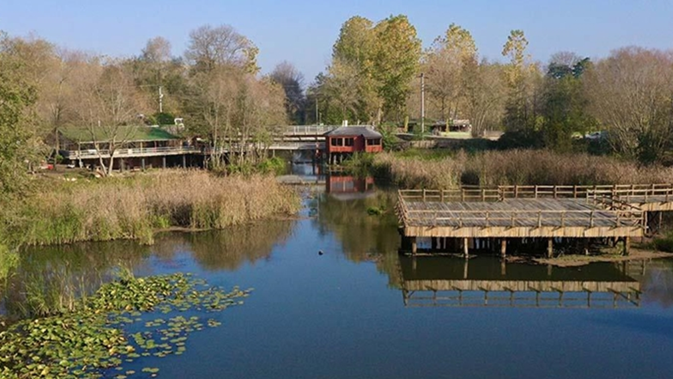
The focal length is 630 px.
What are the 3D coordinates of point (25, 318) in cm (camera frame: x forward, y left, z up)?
(1725, 844, -350)

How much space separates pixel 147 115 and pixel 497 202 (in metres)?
48.2

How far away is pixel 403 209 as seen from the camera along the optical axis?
84.0ft

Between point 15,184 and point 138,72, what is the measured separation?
64148mm

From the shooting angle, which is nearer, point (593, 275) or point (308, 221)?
point (593, 275)

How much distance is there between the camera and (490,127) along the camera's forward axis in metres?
76.5

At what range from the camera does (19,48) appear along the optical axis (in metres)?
45.9

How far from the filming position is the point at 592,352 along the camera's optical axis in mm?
15036

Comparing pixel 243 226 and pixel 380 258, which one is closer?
pixel 380 258

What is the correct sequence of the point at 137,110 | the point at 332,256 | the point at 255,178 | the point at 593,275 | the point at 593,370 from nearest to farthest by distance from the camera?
the point at 593,370 → the point at 593,275 → the point at 332,256 → the point at 255,178 → the point at 137,110

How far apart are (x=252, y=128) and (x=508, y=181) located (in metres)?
24.1

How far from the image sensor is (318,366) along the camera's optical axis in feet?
47.5

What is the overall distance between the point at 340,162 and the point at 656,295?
140ft

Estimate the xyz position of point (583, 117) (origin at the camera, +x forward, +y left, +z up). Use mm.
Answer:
(51506, -20176, 5850)

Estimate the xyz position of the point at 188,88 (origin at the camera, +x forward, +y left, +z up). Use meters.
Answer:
(58.85, 13.70, 9.36)

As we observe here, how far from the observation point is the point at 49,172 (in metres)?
42.1

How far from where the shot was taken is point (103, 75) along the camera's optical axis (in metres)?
62.8

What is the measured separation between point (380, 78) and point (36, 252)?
53.3 meters

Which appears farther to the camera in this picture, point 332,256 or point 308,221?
point 308,221

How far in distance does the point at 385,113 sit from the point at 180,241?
178 ft

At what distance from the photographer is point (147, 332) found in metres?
16.3

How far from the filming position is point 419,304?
746 inches

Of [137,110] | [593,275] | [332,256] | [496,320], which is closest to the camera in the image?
[496,320]
